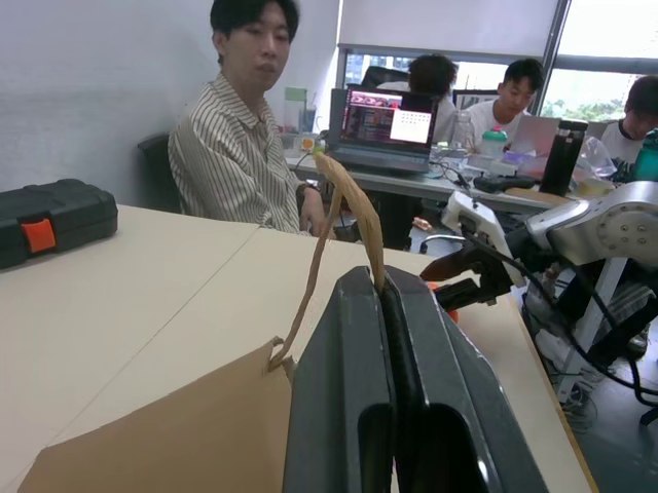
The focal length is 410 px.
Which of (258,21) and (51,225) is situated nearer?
(51,225)

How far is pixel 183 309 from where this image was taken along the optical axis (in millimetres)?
523

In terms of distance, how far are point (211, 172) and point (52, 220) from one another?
0.49m

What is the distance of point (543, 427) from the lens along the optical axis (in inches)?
14.94

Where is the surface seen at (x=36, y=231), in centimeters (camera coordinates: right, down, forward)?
(-42.9, -1.9, 60.2)

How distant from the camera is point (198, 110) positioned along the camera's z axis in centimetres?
105.9

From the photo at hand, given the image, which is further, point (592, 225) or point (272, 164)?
point (272, 164)

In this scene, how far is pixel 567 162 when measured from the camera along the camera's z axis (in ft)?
3.74

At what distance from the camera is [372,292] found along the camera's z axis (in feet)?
0.26

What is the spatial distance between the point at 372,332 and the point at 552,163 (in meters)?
1.29

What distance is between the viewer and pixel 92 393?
0.39 m

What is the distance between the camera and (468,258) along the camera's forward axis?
43.2 centimetres

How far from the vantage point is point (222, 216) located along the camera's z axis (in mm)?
1092

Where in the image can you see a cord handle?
[327,221]

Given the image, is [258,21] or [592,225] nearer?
[592,225]

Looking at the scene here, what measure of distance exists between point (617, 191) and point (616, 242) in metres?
0.06

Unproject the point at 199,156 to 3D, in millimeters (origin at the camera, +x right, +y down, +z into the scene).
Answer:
(-331, -232, 1076)

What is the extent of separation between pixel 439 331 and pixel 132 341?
1.538ft
